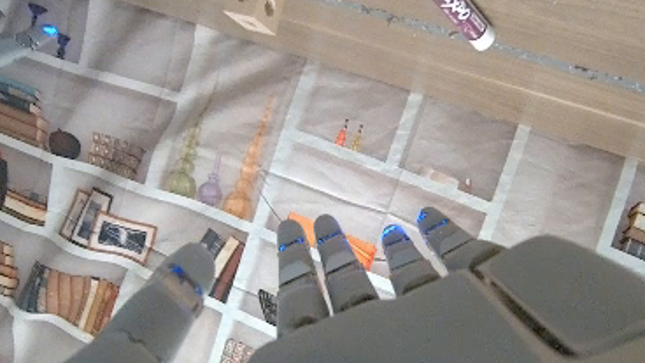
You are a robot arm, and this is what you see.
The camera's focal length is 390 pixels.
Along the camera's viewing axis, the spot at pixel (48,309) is 0.78 metres out.
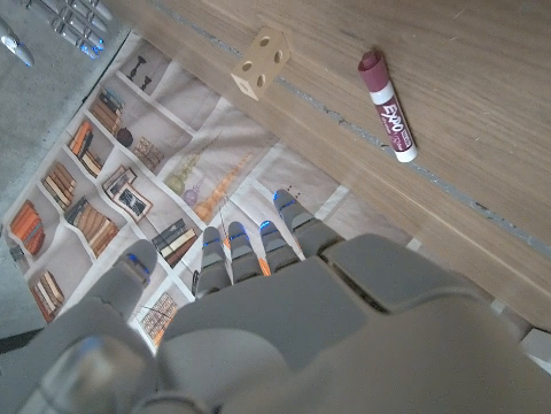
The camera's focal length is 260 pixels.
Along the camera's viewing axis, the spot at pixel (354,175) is 0.48 metres out.
